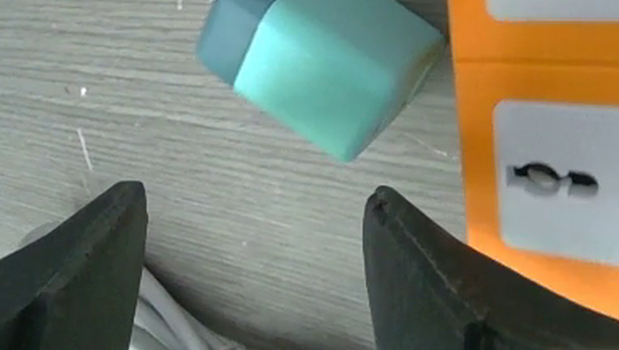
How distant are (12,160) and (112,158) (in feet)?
0.210

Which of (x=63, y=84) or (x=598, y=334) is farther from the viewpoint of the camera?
(x=63, y=84)

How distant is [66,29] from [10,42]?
0.115ft

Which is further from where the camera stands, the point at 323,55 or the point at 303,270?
the point at 303,270

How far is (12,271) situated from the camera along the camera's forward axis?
0.094m

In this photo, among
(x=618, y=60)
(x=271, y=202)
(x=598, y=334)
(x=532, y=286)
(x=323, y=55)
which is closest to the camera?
(x=598, y=334)

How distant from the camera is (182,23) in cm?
21.2

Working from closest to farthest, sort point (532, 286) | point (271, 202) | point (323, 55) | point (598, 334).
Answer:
1. point (598, 334)
2. point (532, 286)
3. point (323, 55)
4. point (271, 202)

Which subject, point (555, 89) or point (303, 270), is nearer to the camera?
point (555, 89)

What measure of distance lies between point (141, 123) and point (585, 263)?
0.154 m

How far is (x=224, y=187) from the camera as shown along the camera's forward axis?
233 millimetres

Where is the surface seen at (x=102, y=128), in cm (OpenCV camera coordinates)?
(-7.6, -1.7, 25.2)

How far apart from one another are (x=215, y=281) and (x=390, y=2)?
132mm

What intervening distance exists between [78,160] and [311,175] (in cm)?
10.7

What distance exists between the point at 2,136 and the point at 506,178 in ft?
0.734

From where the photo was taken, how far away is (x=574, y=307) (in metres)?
0.085

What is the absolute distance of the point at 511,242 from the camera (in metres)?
0.149

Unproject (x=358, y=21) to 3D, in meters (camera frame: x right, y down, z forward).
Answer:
(0.011, -0.034, 0.153)

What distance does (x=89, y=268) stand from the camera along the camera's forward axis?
0.338 ft

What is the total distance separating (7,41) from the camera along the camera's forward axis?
0.260 m

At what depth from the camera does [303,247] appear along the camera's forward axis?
0.226m

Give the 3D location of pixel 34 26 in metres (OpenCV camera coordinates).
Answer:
(-0.102, -0.055, 0.248)

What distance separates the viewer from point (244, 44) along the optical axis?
5.94 inches
